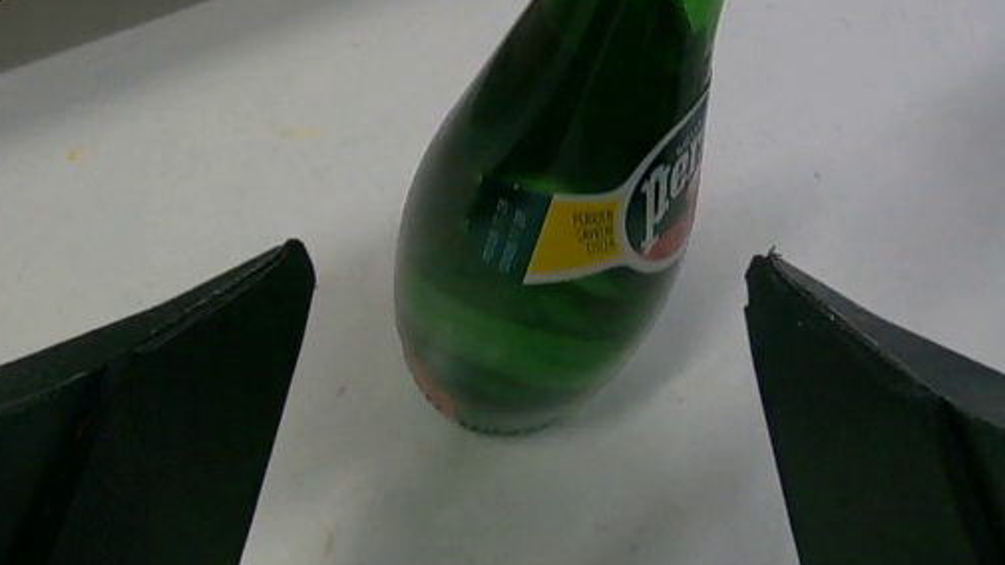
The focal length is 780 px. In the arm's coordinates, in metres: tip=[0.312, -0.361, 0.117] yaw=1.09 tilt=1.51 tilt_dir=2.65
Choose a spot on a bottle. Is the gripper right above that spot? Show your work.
Bottle: at (552, 195)
Where the gripper would land: (525, 268)
Gap right in the image ≈ 0.001 m
Gap up in the image ≈ 0.003 m
Image right, in the arm's axes = (cos(yaw), sin(yaw)) = (cos(1.09), sin(1.09)) = (0.462, 0.887)
Image up, in the arm's axes = (-sin(yaw), cos(yaw)) = (-0.887, 0.462)
Move = gap right × image right + gap up × image up = 0.001 × (0.462, 0.887) + 0.003 × (-0.887, 0.462) = (-0.002, 0.002) m
Target = tip + move = (0.312, -0.361) + (-0.002, 0.002) = (0.310, -0.359) m
Distance to move = √((-0.002)² + 0.002²) = 0.003 m
Lined up (within 0.02 m)? 0.003 < 0.02, so yes
